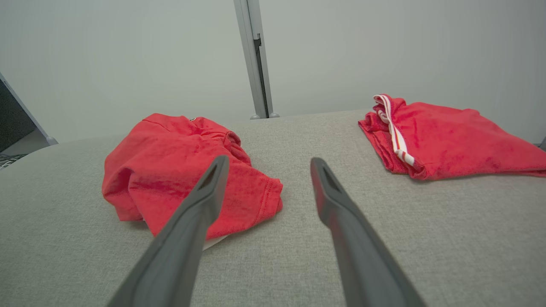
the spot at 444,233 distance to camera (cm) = 19.1
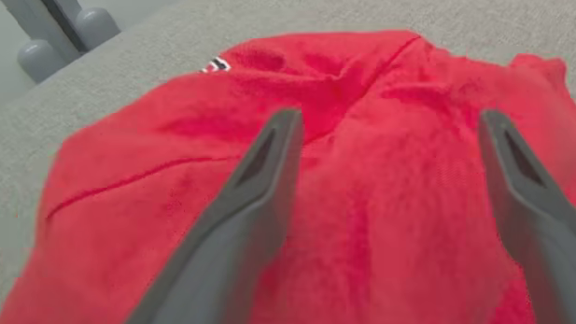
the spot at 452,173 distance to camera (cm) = 11.9
